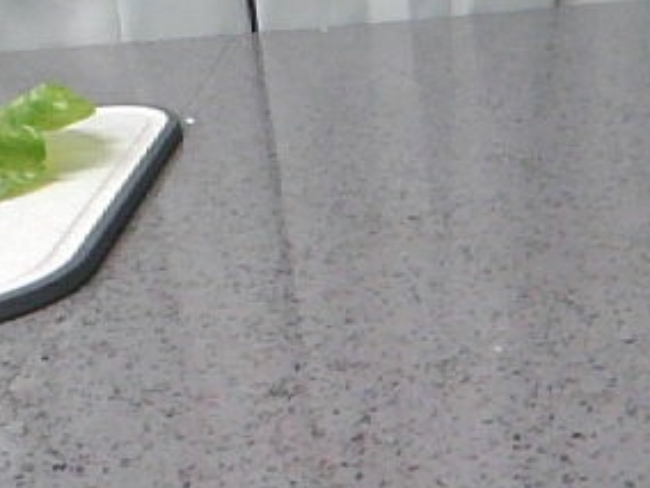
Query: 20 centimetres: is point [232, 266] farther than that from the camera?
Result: yes
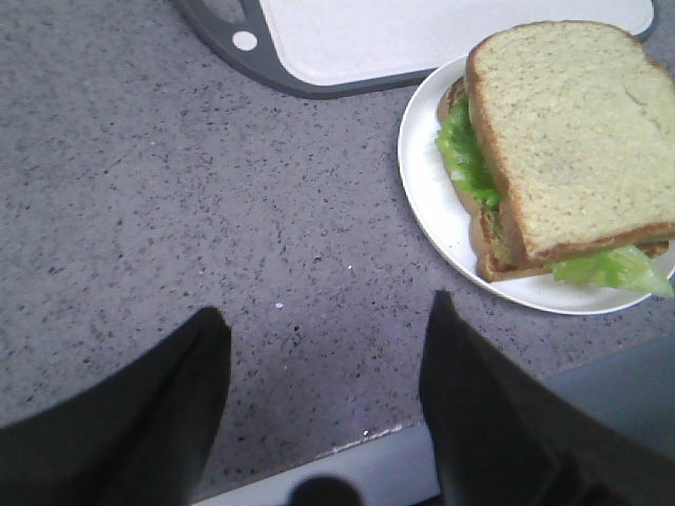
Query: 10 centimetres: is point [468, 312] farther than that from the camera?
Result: yes
